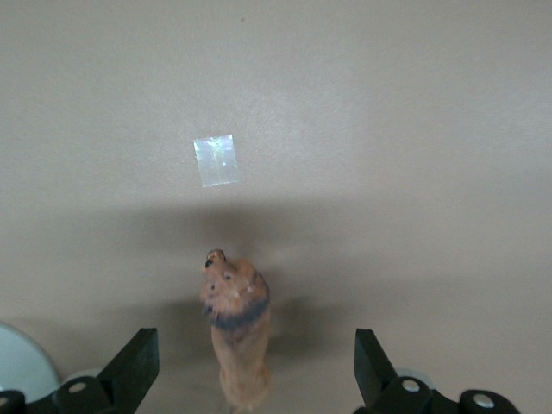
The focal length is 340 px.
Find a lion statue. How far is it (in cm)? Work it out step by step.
Pixel: (238, 332)
Edge pixels: (210, 335), (270, 321)
Span in pixels = √((270 - 210)² + (335 - 321)²) = 62 px
Actual span ≈ 3.0 cm
Depth = focal length · actual span / span in pixels = 340 · 3.0 / 62 = 16.5 cm
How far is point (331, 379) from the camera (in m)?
0.236
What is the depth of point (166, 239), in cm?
21.3
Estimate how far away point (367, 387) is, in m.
0.127
